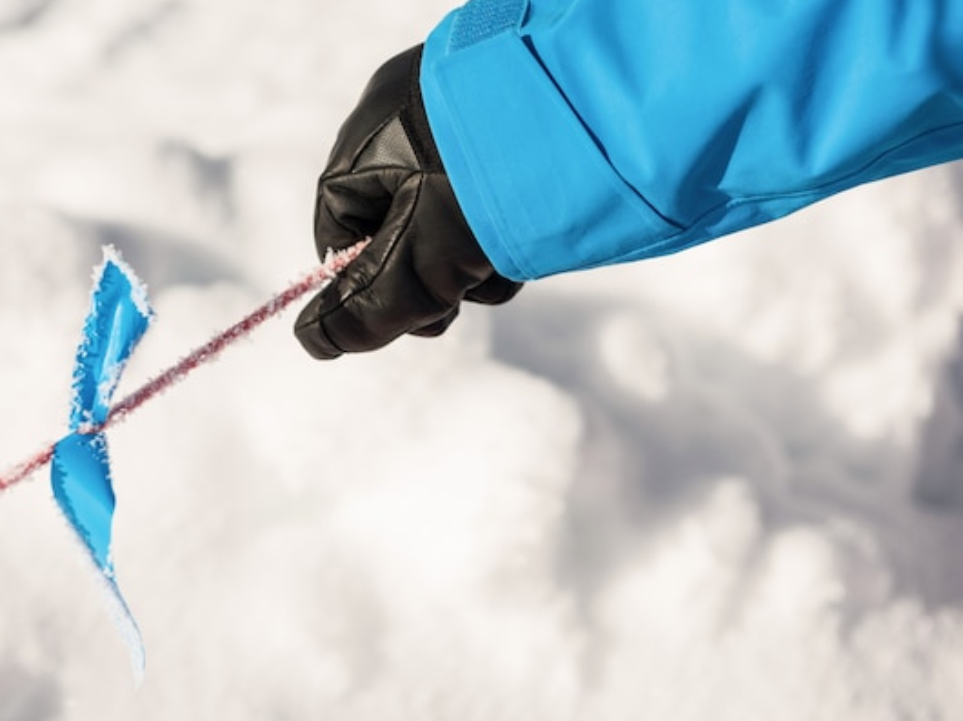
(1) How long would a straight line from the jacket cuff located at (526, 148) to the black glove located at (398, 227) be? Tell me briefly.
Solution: About 7.7 centimeters, straight-line.
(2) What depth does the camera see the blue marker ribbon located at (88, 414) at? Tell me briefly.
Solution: Around 64.9 centimeters.
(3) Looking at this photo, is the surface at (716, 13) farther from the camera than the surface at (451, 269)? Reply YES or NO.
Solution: NO
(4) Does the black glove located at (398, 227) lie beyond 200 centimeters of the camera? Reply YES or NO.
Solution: NO
